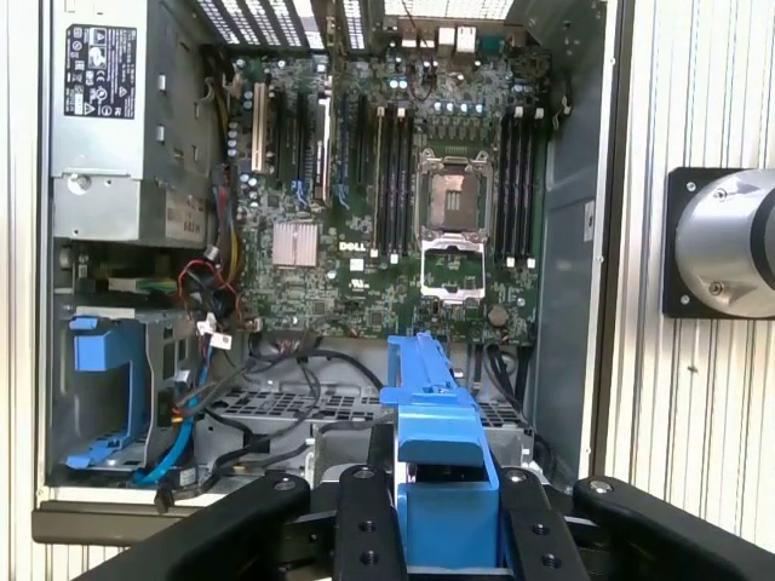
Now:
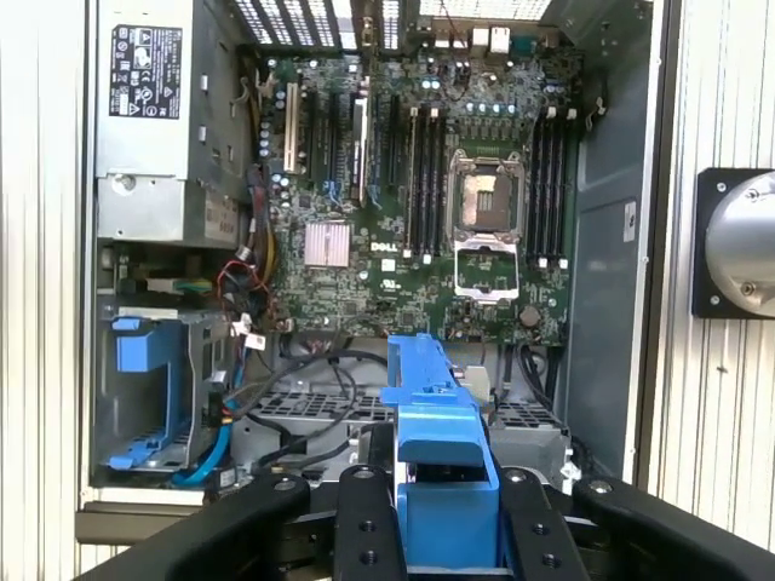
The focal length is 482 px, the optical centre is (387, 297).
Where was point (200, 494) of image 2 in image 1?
[154, 493]
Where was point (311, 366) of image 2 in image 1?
[280, 365]
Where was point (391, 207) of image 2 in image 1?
[359, 207]
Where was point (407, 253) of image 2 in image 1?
[374, 253]
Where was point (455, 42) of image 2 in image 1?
[422, 42]
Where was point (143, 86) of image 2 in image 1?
[98, 86]
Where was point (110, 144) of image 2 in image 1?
[65, 144]
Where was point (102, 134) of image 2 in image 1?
[57, 134]
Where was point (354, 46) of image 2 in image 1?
[321, 46]
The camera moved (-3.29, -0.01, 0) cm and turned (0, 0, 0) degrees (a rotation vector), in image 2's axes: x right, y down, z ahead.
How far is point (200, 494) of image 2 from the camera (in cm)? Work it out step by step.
Same point in image 1: (154, 493)
Lens distortion: small
Corrected for the turn = (154, 493) rotated by (0, 0, 0) degrees = (154, 493)
Parallax in x = 154 - 200 = -46 px
Pixels from centre = 154 - 387 = -233 px
Depth = (focal length × move right - pixels from centre × move ahead) / parallax = (482 × (-3.29) - (-233) × 0) / (-46) = (-1585.78 - 0) / (-46) = -1585.78 / (-46) = 34.5 cm
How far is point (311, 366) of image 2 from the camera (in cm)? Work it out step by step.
Same point in image 1: (280, 365)
Lens distortion: small
Corrected for the turn = (280, 365) rotated by (0, 0, 0) degrees = (280, 365)
Parallax in x = 280 - 311 = -31 px
Pixels from centre = 280 - 387 = -107 px
Depth = (focal length × move right - pixels from centre × move ahead) / parallax = (482 × (-3.29) - (-107) × 0) / (-31) = (-1585.78 - 0) / (-31) = -1585.78 / (-31) = 51.2 cm
